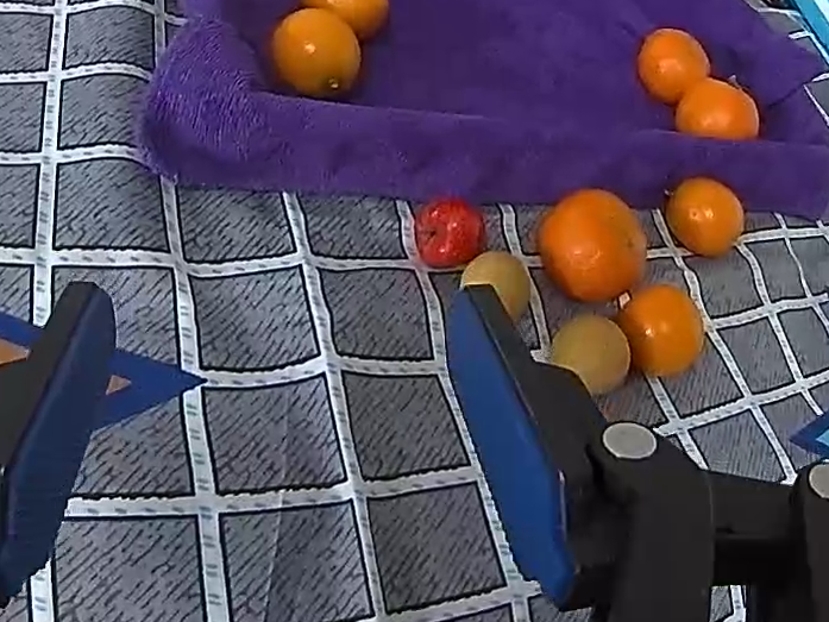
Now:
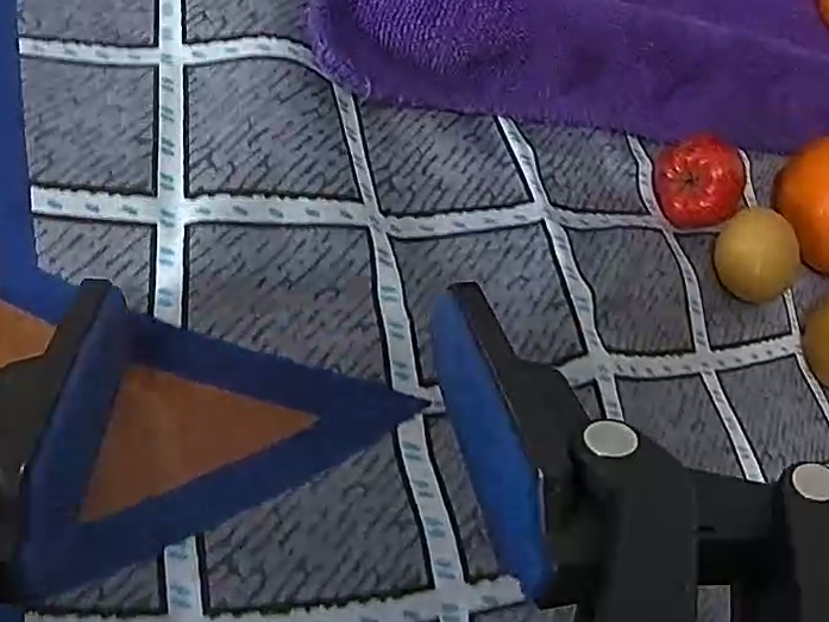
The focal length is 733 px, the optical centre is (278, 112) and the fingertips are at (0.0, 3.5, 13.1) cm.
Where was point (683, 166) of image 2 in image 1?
[428, 222]
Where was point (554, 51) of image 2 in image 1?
[317, 147]
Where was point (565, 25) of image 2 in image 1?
[313, 129]
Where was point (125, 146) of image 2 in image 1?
[15, 217]
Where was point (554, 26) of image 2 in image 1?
[306, 132]
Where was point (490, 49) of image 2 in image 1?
[263, 149]
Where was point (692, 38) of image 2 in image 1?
[427, 130]
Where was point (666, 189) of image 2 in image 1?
[420, 239]
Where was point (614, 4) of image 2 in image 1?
[359, 110]
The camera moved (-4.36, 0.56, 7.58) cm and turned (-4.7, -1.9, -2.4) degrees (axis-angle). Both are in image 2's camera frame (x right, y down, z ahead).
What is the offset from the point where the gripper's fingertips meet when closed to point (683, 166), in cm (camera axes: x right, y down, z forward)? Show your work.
In image 1: (428, 222)
Lens distortion: too large to triangulate
Depth by eye ≈ 16.1 cm
Right of the camera ≈ 10.0 cm
Down from the camera ≈ 1.3 cm
From the fingertips = (right, down, depth) - fingertips = (10.0, 1.3, 16.1) - (0.0, 3.5, 13.1) = (10.0, -2.2, 3.0) cm
Between the fingers? no
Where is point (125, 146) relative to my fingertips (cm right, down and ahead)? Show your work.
In image 1: (15, 217)
Lens distortion: too large to triangulate
Depth by eye ≈ 13.8 cm
Right of the camera = (x - centre x) * depth / focal length = (125 - 278) * 13.8 / 733 = -2.9 cm
Down from the camera = (y - centre y) * depth / focal length = (146 - 112) * 13.8 / 733 = 0.6 cm
From the fingertips = (right, down, depth) - fingertips = (-2.9, 0.6, 13.8) - (0.0, 3.5, 13.1) = (-2.9, -2.9, 0.7) cm
Between the fingers? no
